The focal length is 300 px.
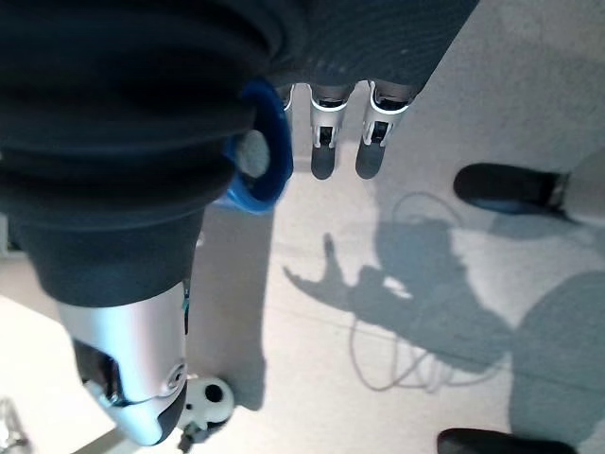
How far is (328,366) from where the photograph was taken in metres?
0.606

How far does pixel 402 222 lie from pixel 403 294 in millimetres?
130

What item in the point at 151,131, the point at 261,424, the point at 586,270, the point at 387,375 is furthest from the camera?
the point at 261,424

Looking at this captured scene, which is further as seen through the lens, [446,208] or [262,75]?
[446,208]

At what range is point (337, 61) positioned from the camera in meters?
0.088

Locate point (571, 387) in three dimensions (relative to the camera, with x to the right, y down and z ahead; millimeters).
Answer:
(426, 220, 446)

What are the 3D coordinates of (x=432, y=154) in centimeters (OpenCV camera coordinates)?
(25.0, -15.0, 52.2)

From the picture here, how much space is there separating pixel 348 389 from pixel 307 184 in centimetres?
41.5

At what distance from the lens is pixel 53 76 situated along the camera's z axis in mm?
47

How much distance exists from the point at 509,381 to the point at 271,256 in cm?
47.1

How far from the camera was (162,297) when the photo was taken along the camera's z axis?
0.414 feet

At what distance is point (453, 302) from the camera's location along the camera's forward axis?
1.674 ft

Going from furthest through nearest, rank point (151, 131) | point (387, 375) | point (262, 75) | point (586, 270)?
point (387, 375) > point (586, 270) > point (262, 75) > point (151, 131)

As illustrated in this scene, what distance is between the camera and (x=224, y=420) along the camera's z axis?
0.675m

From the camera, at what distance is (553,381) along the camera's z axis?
45.6cm

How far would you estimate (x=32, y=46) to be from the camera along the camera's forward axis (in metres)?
0.046

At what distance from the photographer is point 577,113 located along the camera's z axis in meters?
0.444

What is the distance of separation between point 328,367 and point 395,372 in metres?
0.129

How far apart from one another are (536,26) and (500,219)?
30.5 cm

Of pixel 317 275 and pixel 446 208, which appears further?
pixel 317 275

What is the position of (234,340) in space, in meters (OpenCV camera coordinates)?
(-0.126, 0.234, 0.708)
